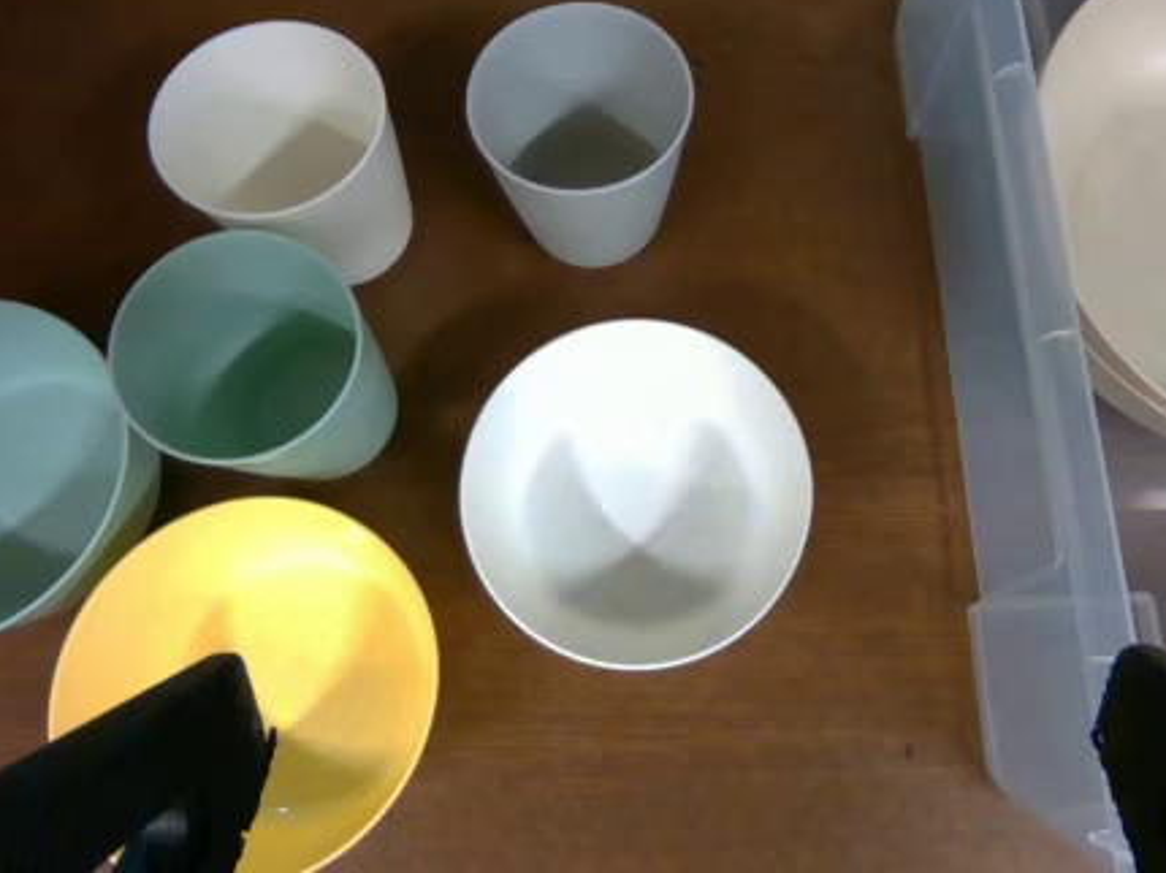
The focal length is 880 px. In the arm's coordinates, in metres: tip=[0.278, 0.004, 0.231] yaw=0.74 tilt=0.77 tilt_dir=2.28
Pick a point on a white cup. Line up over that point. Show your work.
White cup: at (269, 126)
Going straight down, the gripper lands at: (665, 681)
Gap right in the image ≈ -0.156 m
Gap up in the image ≈ 0.201 m
Image right, in the arm's axes = (cos(yaw), sin(yaw)) = (cos(0.74), sin(0.74)) = (0.738, 0.674)
Image up, in the arm's axes = (-sin(yaw), cos(yaw)) = (-0.674, 0.738)
Move = gap right × image right + gap up × image up = -0.156 × (0.738, 0.674) + 0.201 × (-0.674, 0.738) = (-0.251, 0.043) m
Goal = tip + move = (0.278, 0.004) + (-0.251, 0.043) = (0.027, 0.047) m
Distance to move = √((-0.251)² + 0.043²) = 0.255 m
Lined up before moving (within 0.02 m)? 0.255 ≥ 0.02, so no
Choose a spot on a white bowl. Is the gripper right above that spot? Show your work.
White bowl: at (638, 489)
Going straight down, the gripper lands at: (665, 681)
Gap right in the image ≈ -0.012 m
Gap up in the image ≈ 0.072 m
Image right, in the arm's axes = (cos(yaw), sin(yaw)) = (cos(0.74), sin(0.74)) = (0.738, 0.674)
Image up, in the arm's axes = (-sin(yaw), cos(yaw)) = (-0.674, 0.738)
Move = gap right × image right + gap up × image up = -0.012 × (0.738, 0.674) + 0.072 × (-0.674, 0.738) = (-0.057, 0.045) m
Goal = tip + move = (0.278, 0.004) + (-0.057, 0.045) = (0.221, 0.049) m
Distance to move = √((-0.057)² + 0.045²) = 0.073 m
Lined up (within 0.02 m)? 0.073 ≥ 0.02, so no
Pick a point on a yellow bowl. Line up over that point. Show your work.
Yellow bowl: at (269, 584)
Going straight down, the gripper lands at: (665, 681)
Gap right in the image ≈ -0.148 m
Gap up in the image ≈ 0.032 m
Image right, in the arm's axes = (cos(yaw), sin(yaw)) = (cos(0.74), sin(0.74)) = (0.738, 0.674)
Image up, in the arm's axes = (-sin(yaw), cos(yaw)) = (-0.674, 0.738)
Move = gap right × image right + gap up × image up = -0.148 × (0.738, 0.674) + 0.032 × (-0.674, 0.738) = (-0.131, -0.076) m
Goal = tip + move = (0.278, 0.004) + (-0.131, -0.076) = (0.147, -0.072) m
Distance to move = √((-0.131)² + (-0.076)²) = 0.151 m
Lined up before moving (within 0.02 m)? 0.151 ≥ 0.02, so no
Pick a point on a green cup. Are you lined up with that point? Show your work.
Green cup: at (250, 375)
Going straight down, the gripper lands at: (665, 681)
Gap right in the image ≈ -0.163 m
Gap up in the image ≈ 0.111 m
Image right, in the arm's axes = (cos(yaw), sin(yaw)) = (cos(0.74), sin(0.74)) = (0.738, 0.674)
Image up, in the arm's axes = (-sin(yaw), cos(yaw)) = (-0.674, 0.738)
Move = gap right × image right + gap up × image up = -0.163 × (0.738, 0.674) + 0.111 × (-0.674, 0.738) = (-0.195, -0.028) m
Goal = tip + move = (0.278, 0.004) + (-0.195, -0.028) = (0.083, -0.024) m
Distance to move = √((-0.195)² + (-0.028)²) = 0.197 m
Lined up (within 0.02 m)? 0.197 ≥ 0.02, so no
